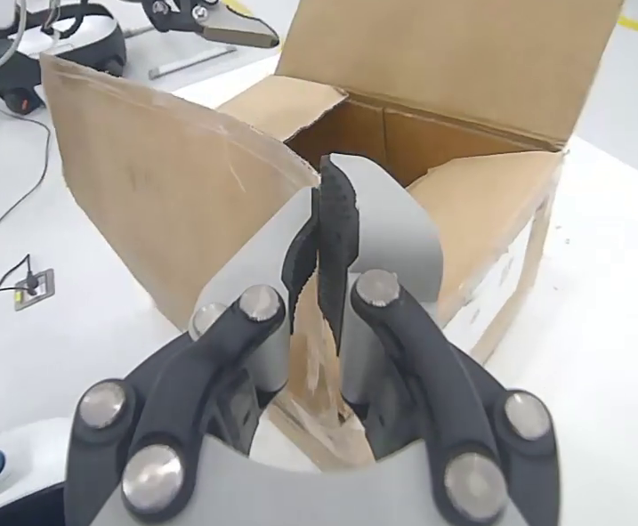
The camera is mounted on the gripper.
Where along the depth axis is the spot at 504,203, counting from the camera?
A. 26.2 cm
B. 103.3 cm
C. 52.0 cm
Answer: A. 26.2 cm
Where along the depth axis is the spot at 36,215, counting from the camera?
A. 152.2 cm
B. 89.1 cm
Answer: A. 152.2 cm
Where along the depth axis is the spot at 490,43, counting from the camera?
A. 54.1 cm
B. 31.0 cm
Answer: B. 31.0 cm
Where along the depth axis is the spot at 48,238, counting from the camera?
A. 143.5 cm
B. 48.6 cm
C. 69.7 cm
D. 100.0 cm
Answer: A. 143.5 cm
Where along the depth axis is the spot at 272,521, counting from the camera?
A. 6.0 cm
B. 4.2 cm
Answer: A. 6.0 cm
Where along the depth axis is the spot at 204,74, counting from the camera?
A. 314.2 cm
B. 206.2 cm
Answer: B. 206.2 cm
